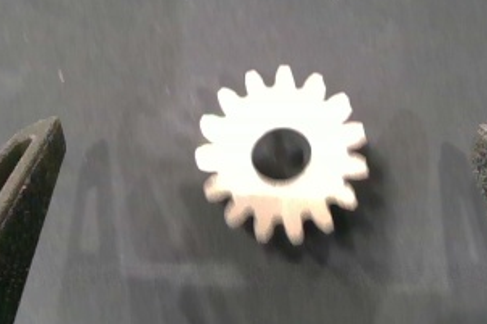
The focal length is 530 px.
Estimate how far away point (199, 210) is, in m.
0.155
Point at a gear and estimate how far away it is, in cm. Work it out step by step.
Location: (286, 199)
Endpoints: (281, 66), (281, 223)
Span in pixels = 223 - 66 = 157 px
Physical span: about 3.9 cm
Distance = focal length * physical span / span in pixels = 530 * 3.9 / 157 = 13.2 cm
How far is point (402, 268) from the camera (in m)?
0.152
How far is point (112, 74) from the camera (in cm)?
15.8
